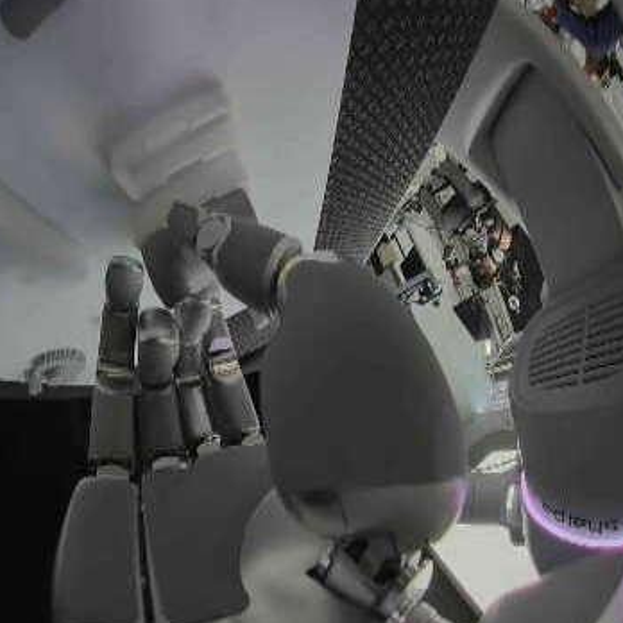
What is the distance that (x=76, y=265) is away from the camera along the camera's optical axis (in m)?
0.099

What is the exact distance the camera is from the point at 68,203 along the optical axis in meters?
0.071

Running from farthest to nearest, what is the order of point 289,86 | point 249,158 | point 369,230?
point 369,230, point 249,158, point 289,86

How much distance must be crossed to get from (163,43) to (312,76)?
73 mm

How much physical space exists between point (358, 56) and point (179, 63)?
0.313 ft

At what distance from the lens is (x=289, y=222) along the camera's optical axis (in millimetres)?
205

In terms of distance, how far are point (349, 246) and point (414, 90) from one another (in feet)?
0.701

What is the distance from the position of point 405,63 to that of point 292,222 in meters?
0.136

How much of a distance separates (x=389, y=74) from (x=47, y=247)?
22.4 centimetres

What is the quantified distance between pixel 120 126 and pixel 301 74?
8.6 centimetres

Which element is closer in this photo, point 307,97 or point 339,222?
point 307,97

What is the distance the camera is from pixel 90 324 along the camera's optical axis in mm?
150

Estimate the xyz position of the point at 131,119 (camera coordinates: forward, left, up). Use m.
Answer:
(0.066, 0.070, 0.063)

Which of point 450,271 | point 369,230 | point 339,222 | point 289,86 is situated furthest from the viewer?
point 450,271

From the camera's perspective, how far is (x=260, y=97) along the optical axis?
9.6 centimetres

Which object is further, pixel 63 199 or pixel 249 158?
pixel 249 158

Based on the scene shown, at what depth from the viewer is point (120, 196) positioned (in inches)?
3.52

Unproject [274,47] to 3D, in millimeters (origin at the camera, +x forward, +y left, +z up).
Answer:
(78, 11, 90)

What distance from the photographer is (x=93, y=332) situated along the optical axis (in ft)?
0.528

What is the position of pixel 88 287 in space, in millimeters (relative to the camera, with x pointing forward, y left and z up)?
(118, 151, 12)

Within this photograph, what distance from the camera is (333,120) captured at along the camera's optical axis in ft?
0.439

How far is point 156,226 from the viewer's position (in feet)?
0.384
